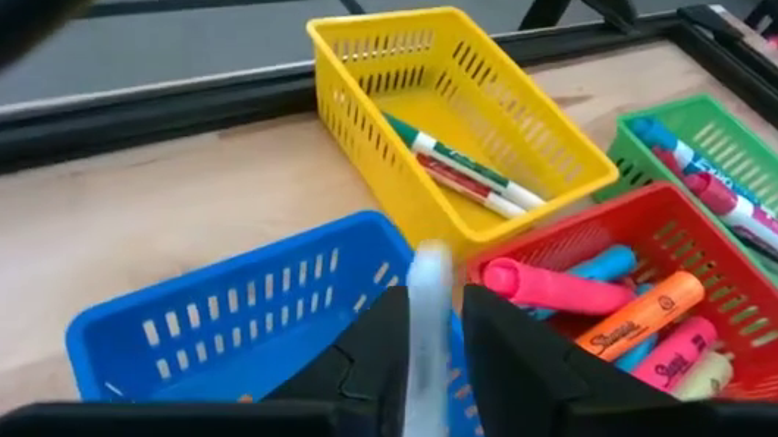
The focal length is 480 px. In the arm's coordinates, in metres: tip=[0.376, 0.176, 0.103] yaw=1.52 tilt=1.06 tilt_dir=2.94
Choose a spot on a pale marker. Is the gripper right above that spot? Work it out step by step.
Pale marker: at (429, 274)
Where the gripper would land: (440, 308)
Offset right in the image ≈ -0.006 m
Offset up in the image ≈ 0.001 m
Image right, in the arm's axes = (cos(yaw), sin(yaw)) = (cos(1.52), sin(1.52)) = (0.051, 0.999)
Image up, in the arm's axes = (-sin(yaw), cos(yaw)) = (-0.999, 0.051)
Move = offset right * image right + offset up * image up = -0.006 * (0.051, 0.999) + 0.001 * (-0.999, 0.051) = (-0.001, -0.006) m
Goal = tip + move = (0.376, 0.176) + (-0.001, -0.006) = (0.375, 0.170) m
Length of the move = sqrt((-0.001)^2 + (-0.006)^2) = 0.006 m
Lined up (within 0.02 m)? 0.006 < 0.02, so yes
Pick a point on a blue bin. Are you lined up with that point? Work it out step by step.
Blue bin: at (241, 323)
Where the gripper would land: (440, 308)
Offset right in the image ≈ -0.051 m
Offset up in the image ≈ 0.032 m, after correcting for the viewing angle (in raw pixels, the point is below the landing spot)
Image right, in the arm's axes = (cos(yaw), sin(yaw)) = (cos(1.52), sin(1.52)) = (0.051, 0.999)
Image up, in the arm's axes = (-sin(yaw), cos(yaw)) = (-0.999, 0.051)
Move = offset right * image right + offset up * image up = -0.051 * (0.051, 0.999) + 0.032 * (-0.999, 0.051) = (-0.035, -0.049) m
Goal = tip + move = (0.376, 0.176) + (-0.035, -0.049) = (0.341, 0.127) m
Length of the move = sqrt((-0.035)^2 + (-0.049)^2) = 0.060 m
Lined up (within 0.02 m)? 0.060 >= 0.02, so no
